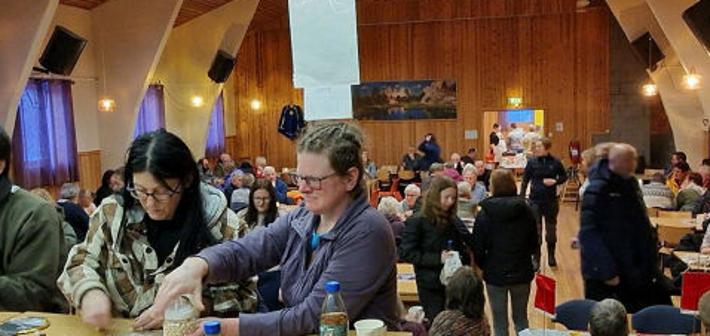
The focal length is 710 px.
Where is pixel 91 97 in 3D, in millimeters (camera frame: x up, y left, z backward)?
(1243, 4692, -12672)

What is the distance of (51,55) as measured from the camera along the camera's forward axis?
34.9ft

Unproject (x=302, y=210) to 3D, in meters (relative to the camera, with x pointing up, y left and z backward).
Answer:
(-0.14, 0.17, -2.28)

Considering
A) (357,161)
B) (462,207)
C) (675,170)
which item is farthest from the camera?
(675,170)

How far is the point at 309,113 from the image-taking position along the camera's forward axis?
8.83ft

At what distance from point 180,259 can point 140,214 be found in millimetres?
213

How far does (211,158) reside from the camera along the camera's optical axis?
16383mm

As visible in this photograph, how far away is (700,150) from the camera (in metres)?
13.2

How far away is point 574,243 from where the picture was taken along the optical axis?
31.0 feet

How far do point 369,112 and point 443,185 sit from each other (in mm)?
12859

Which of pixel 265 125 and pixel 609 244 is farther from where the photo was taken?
pixel 265 125

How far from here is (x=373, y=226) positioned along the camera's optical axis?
2025mm

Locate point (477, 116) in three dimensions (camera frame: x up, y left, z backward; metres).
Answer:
(1.22, -2.96, -17.48)

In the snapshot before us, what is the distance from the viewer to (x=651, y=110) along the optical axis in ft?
55.0

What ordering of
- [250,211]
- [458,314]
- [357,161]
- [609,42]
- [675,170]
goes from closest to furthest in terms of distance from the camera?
[357,161], [458,314], [250,211], [675,170], [609,42]

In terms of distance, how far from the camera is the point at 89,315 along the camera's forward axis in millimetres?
2077

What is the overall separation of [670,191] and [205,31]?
952 centimetres

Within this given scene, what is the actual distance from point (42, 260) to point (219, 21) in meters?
12.9

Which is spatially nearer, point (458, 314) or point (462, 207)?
point (458, 314)

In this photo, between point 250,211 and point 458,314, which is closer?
point 458,314

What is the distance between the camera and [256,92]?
60.4ft

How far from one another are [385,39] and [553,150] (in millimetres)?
4837

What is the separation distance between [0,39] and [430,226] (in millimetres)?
6752
